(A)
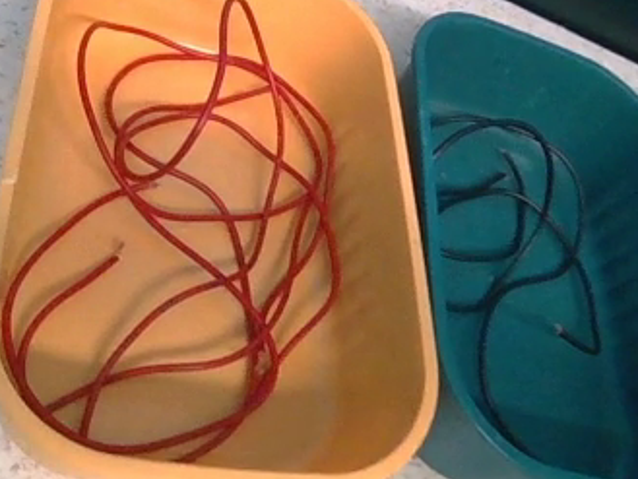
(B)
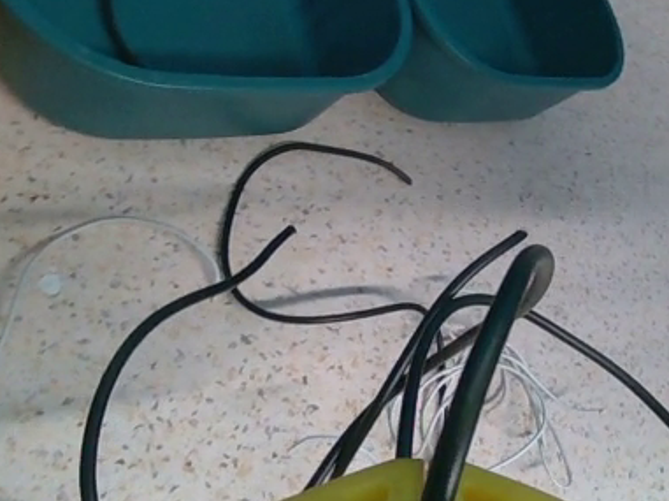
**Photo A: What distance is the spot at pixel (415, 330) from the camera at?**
Looks like 0.29 m.

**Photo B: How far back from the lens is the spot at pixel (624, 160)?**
About 0.46 m from the camera.

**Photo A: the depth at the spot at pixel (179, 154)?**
The spot at pixel (179, 154) sits about 0.32 m away.

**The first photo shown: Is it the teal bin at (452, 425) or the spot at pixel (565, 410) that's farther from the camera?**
The spot at pixel (565, 410).

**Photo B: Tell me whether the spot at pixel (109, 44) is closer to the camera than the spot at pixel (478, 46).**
Yes.

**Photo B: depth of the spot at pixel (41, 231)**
I'd estimate 0.25 m.

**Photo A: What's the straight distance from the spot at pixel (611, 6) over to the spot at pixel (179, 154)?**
About 0.39 m.

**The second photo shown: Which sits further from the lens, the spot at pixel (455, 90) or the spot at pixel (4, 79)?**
The spot at pixel (455, 90) is the more distant one.

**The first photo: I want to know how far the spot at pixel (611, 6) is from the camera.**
Close to 0.56 m.

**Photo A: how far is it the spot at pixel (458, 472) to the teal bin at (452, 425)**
I'd say 0.04 m.

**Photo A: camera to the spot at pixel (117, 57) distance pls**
Depth: 0.36 m.

